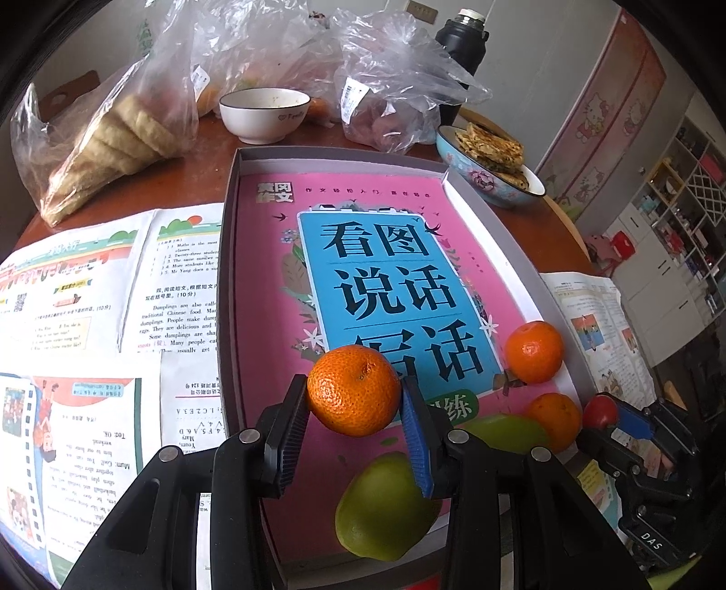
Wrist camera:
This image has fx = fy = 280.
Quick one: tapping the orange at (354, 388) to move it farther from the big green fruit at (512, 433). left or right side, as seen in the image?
right
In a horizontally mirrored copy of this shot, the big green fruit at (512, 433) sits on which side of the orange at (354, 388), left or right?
left
